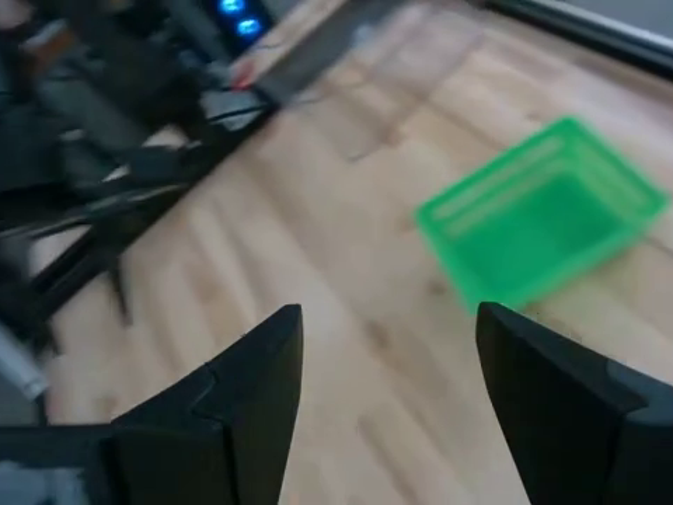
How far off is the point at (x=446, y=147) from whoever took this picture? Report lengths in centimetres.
47.6 cm
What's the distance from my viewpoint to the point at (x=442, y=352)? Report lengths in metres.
0.378 m
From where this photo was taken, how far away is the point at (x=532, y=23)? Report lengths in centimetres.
50.1 cm
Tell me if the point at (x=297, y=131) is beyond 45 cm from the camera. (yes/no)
yes
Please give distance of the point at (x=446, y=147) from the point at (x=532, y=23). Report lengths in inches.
7.2 in
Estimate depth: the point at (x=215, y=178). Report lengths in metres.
0.638 m
